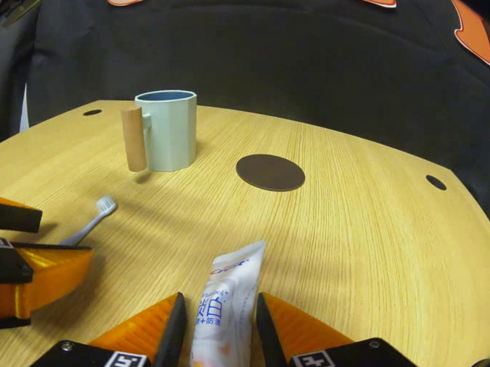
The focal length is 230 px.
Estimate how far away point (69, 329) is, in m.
0.112
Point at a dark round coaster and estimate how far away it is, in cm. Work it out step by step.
Pixel: (269, 172)
Edge pixels: (236, 168), (304, 176)
Size in the image = √((304 − 236)² + (176 − 168)²) = 68 px
True size ≈ 8.6 cm
Depth = focal length × true size / size in the image = 230 × 8.6 / 68 = 29.1 cm
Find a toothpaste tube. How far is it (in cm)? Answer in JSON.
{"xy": [220, 347], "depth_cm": 9.6}
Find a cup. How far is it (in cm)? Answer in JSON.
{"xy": [160, 121], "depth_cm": 22.9}
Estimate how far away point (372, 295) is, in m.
0.140
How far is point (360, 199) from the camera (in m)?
0.243
